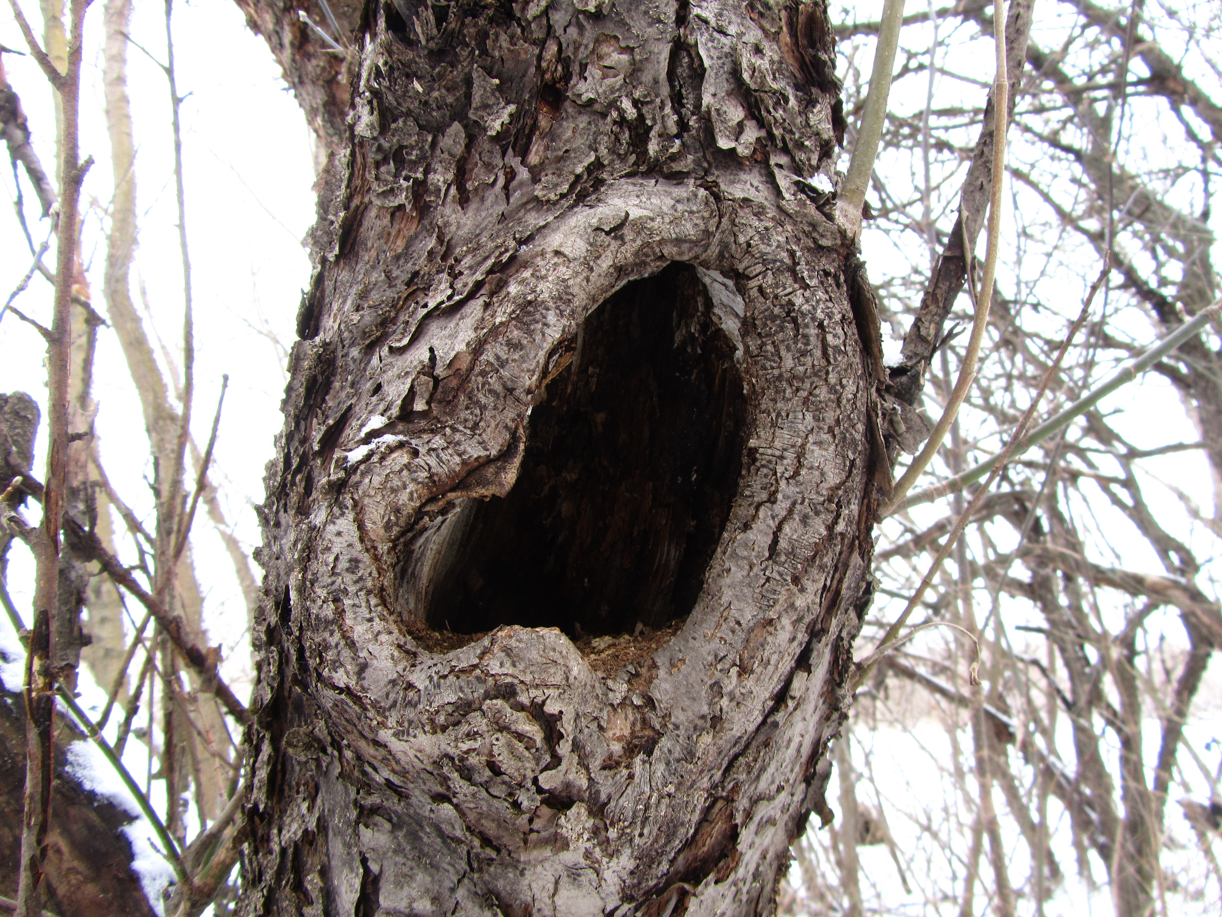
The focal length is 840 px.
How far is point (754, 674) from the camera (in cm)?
18.2
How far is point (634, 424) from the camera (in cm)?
27.7
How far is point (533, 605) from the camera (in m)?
0.298
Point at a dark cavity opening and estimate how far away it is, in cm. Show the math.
Location: (606, 479)
Endpoints: (489, 630), (716, 322)
Size in pixels = √((716 - 489)² + (630 - 322)²) = 383 px
Real size ≈ 12.5 cm
Distance = focal length · real size / size in pixels = 840 · 12.5 / 383 = 27.4 cm
